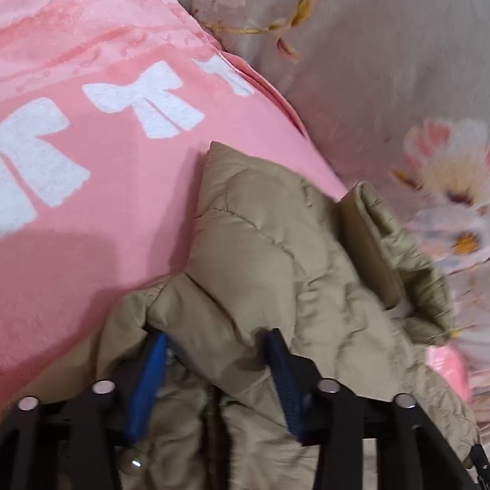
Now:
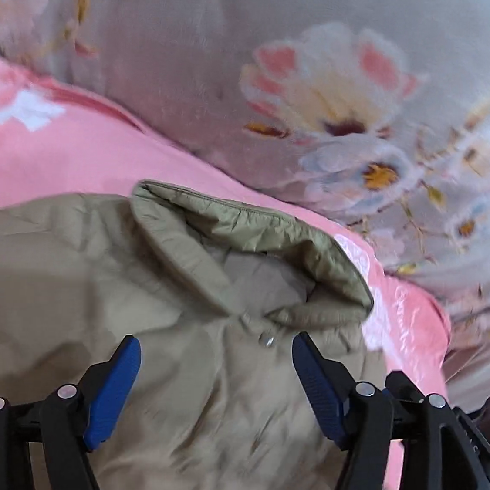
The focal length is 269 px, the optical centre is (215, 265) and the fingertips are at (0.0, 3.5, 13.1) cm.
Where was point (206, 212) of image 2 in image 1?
[388, 223]
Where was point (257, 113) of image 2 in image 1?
[406, 164]
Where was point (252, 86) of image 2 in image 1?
[412, 143]
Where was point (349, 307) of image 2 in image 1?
[433, 329]
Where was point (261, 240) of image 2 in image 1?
[402, 259]
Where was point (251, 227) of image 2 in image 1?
[402, 246]
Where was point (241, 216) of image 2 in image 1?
[401, 235]
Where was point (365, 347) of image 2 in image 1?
[428, 366]
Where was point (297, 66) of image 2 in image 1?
[448, 142]
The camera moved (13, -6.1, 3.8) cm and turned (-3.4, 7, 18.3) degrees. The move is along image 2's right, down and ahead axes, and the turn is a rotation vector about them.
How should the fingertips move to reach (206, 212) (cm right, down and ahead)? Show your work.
In image 1: (388, 223)
Lens distortion: too large to triangulate
Depth ≈ 21.1 cm
Right of the camera = (x - centre x) · depth / focal length = (206 - 215) · 21.1 / 269 = -0.7 cm
Down from the camera = (y - centre y) · depth / focal length = (212 - 265) · 21.1 / 269 = -4.2 cm
Offset = (right, down, depth) - fingertips = (-0.7, -4.2, 21.1) - (0.0, 3.5, 13.1) = (-0.7, -7.7, 8.0) cm
Would closing now pinch that exact spot? no
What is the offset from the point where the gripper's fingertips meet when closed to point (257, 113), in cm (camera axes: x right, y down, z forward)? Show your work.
In image 1: (406, 164)
Lens distortion: too large to triangulate
Depth ≈ 28.0 cm
Right of the camera ≈ 5.1 cm
Down from the camera ≈ -18.0 cm
Offset = (right, down, depth) - fingertips = (5.1, -18.0, 28.0) - (0.0, 3.5, 13.1) = (5.1, -21.5, 14.9) cm
Would closing now pinch that exact spot? no
